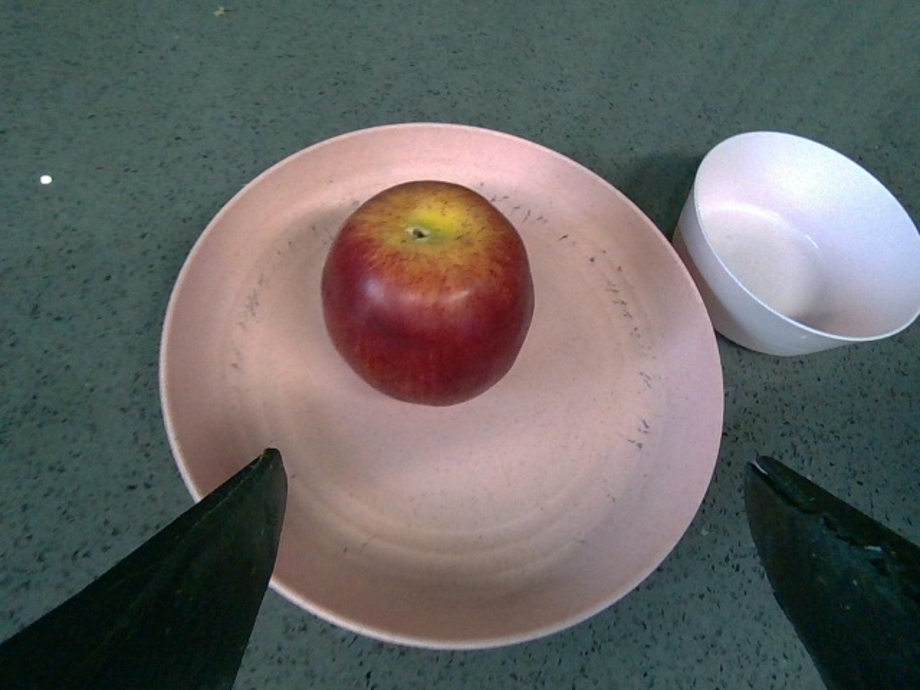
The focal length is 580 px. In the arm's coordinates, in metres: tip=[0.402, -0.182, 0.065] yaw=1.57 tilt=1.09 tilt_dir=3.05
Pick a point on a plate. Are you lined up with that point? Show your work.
Plate: pixel (490, 521)
Going straight down, the gripper lands at: (417, 588)
Offset right in the image ~ 0.028 m
Offset up in the image ~ 0.027 m
Image right, in the arm's axes = (cos(yaw), sin(yaw)) = (cos(1.57), sin(1.57)) = (0.001, 1.000)
Image up, in the arm's axes = (-sin(yaw), cos(yaw)) = (-1.000, 0.001)
Move = offset right * image right + offset up * image up = 0.028 * (0.001, 1.000) + 0.027 * (-1.000, 0.001) = (-0.027, 0.028) m
Goal = tip + move = (0.402, -0.182) + (-0.027, 0.028) = (0.375, -0.154) m
Length of the move = sqrt((-0.027)**2 + 0.028**2) = 0.039 m
Lined up (within 0.02 m)? 0.039 >= 0.02, so no
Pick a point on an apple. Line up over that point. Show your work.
Apple: pixel (426, 272)
Going straight down, the gripper lands at: (417, 588)
Offset right in the image ~ -0.011 m
Offset up in the image ~ 0.084 m
Image right, in the arm's axes = (cos(yaw), sin(yaw)) = (cos(1.57), sin(1.57)) = (0.001, 1.000)
Image up, in the arm's axes = (-sin(yaw), cos(yaw)) = (-1.000, 0.001)
Move = offset right * image right + offset up * image up = -0.011 * (0.001, 1.000) + 0.084 * (-1.000, 0.001) = (-0.084, -0.011) m
Goal = tip + move = (0.402, -0.182) + (-0.084, -0.011) = (0.318, -0.193) m
Length of the move = sqrt((-0.084)**2 + (-0.011)**2) = 0.085 m
Lined up already (within 0.02 m)? 0.085 >= 0.02, so no
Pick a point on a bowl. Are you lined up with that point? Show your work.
Bowl: pixel (797, 245)
Going straight down, the gripper lands at: (417, 588)
Offset right in the image ~ 0.199 m
Offset up in the image ~ 0.184 m
Image right, in the arm's axes = (cos(yaw), sin(yaw)) = (cos(1.57), sin(1.57)) = (0.001, 1.000)
Image up, in the arm's axes = (-sin(yaw), cos(yaw)) = (-1.000, 0.001)
Move = offset right * image right + offset up * image up = 0.199 * (0.001, 1.000) + 0.184 * (-1.000, 0.001) = (-0.184, 0.199) m
Goal = tip + move = (0.402, -0.182) + (-0.184, 0.199) = (0.218, 0.017) m
Length of the move = sqrt((-0.184)**2 + 0.199**2) = 0.271 m
Lined up (within 0.02 m)? 0.271 >= 0.02, so no
